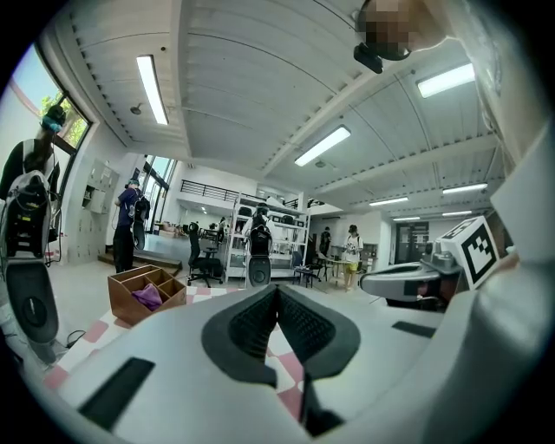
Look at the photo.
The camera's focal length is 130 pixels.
Of the spot at (361, 226) and the spot at (186, 139), the lower depth value goes to the spot at (186, 139).
The camera is separated from the spot at (183, 183) by 4.16 metres.
Of the spot at (268, 182) and the spot at (327, 147), the lower depth value goes to the spot at (327, 147).
In camera coordinates, the spot at (314, 177) has a depth of 3.51 metres.
The camera is separated from the spot at (208, 284) by 2.03 metres.
